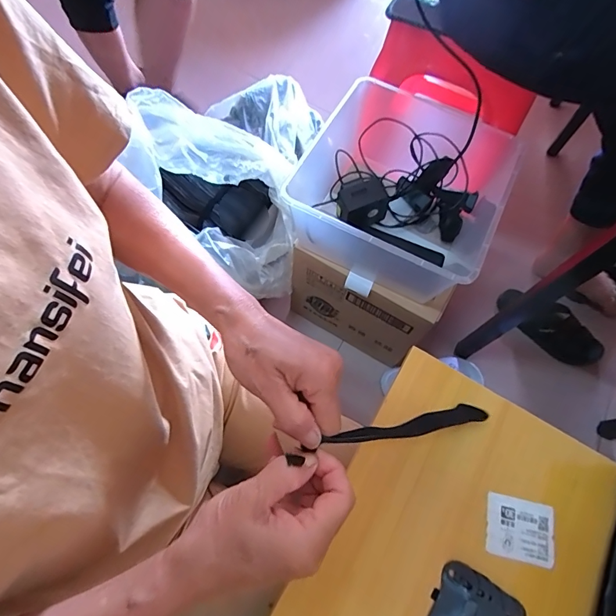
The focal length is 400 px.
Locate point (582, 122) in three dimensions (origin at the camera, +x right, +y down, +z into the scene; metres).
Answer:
(0.711, -0.481, 1.031)

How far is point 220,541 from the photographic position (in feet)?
0.73

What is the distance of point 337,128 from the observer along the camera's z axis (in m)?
0.75

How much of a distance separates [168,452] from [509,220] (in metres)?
1.31

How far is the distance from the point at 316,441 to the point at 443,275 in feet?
1.17

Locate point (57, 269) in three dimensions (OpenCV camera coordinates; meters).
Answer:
(-0.132, -0.020, 0.210)

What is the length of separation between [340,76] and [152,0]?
0.86 meters

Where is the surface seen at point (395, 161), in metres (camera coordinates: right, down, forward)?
(0.168, -0.281, 0.763)

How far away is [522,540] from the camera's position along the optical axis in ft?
1.14

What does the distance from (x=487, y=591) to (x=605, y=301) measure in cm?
93.0

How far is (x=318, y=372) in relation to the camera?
0.25 m

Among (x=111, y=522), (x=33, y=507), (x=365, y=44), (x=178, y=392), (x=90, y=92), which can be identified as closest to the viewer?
(x=33, y=507)

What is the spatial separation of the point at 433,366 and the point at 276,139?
576 millimetres

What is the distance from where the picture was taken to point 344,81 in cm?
153.6

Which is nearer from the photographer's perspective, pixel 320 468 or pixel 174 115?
pixel 320 468

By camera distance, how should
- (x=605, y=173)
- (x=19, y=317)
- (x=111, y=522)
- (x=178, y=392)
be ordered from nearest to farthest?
(x=19, y=317) < (x=111, y=522) < (x=178, y=392) < (x=605, y=173)

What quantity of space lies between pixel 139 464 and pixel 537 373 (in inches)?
36.47

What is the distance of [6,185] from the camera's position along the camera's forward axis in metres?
0.19

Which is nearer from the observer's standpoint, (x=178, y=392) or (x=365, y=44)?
(x=178, y=392)

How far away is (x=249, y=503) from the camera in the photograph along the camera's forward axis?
22.8cm

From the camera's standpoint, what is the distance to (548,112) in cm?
134.5

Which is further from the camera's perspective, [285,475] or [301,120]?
[301,120]

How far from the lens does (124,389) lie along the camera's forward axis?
0.27m
